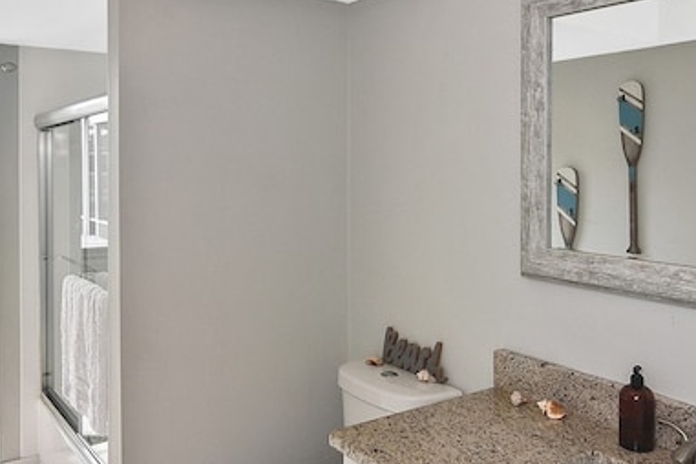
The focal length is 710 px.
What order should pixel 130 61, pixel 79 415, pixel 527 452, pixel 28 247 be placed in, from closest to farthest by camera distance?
pixel 527 452
pixel 130 61
pixel 79 415
pixel 28 247

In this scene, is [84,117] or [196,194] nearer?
[196,194]

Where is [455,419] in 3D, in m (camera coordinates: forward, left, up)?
(1.78, -0.28, -0.48)

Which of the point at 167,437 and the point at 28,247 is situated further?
the point at 28,247

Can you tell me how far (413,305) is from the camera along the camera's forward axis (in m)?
2.36

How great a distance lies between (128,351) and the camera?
2191mm

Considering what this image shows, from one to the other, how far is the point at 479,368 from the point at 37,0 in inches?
79.8

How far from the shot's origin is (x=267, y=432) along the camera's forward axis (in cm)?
246

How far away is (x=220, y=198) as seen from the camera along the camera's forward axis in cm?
235

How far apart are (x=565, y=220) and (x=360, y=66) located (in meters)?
1.08

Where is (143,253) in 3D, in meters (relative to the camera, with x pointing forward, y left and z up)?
(2.21, 0.62, -0.07)

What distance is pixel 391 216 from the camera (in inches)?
96.1

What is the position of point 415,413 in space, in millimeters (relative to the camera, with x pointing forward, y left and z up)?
(1827, -177, -476)

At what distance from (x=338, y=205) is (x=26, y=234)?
1836 mm

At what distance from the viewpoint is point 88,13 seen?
2838 millimetres

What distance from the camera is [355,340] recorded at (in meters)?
2.64

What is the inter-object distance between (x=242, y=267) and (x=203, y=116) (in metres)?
0.50

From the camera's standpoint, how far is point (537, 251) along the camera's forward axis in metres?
1.88

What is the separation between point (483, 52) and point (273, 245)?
0.94 meters

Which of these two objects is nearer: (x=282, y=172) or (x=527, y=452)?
(x=527, y=452)

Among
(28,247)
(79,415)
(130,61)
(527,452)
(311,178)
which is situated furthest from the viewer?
(28,247)

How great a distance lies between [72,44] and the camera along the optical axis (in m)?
3.52

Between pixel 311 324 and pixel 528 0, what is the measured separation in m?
1.30
